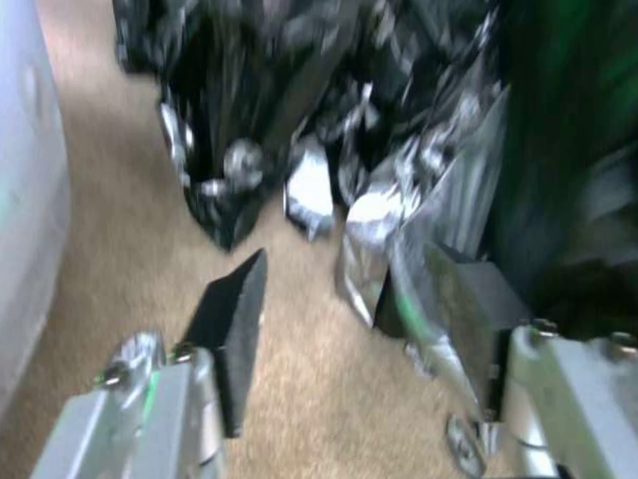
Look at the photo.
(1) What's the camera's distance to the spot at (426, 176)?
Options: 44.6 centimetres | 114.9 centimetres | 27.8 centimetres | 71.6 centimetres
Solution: 44.6 centimetres
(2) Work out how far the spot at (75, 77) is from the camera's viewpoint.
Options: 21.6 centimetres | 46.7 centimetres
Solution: 46.7 centimetres
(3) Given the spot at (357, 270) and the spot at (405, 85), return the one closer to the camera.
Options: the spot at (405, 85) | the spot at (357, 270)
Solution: the spot at (357, 270)
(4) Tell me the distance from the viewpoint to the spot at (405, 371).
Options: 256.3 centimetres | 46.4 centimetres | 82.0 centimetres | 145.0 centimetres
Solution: 46.4 centimetres
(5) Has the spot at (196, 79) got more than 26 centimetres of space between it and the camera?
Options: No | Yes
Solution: Yes
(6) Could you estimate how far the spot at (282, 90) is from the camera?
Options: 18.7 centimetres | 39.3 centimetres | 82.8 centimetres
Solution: 39.3 centimetres
